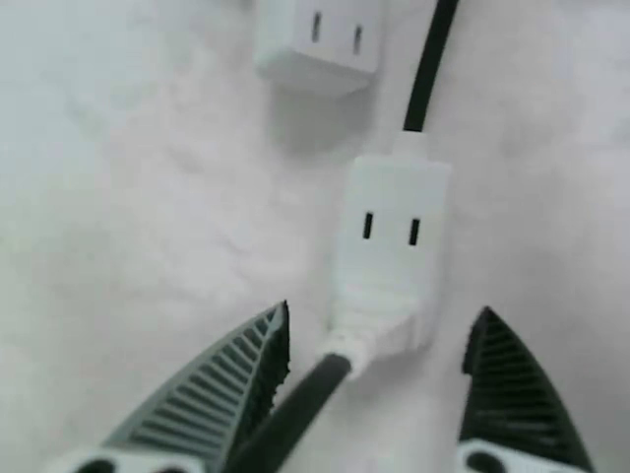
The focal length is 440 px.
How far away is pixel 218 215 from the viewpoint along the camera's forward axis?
0.145 metres

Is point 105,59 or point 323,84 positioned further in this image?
point 105,59

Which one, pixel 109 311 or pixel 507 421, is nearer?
pixel 507 421

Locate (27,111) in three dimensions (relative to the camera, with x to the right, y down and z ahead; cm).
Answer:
(-9.9, -4.3, 15.3)

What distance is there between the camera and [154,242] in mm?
150

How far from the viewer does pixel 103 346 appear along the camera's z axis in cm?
15.6

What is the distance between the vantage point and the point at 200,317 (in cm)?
14.9

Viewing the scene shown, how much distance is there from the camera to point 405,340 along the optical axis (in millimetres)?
110

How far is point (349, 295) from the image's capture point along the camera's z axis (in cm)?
11.2

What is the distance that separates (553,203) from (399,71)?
5.8 cm

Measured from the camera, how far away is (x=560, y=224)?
0.418 ft

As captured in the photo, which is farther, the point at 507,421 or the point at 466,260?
the point at 466,260

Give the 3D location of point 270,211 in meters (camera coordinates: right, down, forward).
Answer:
(-0.014, -0.008, 0.142)

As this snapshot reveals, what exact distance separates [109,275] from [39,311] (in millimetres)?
32

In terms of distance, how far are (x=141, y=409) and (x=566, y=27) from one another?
0.142 metres

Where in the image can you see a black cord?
(325,380)

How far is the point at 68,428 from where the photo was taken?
16.1 centimetres

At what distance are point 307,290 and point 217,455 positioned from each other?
6.9cm
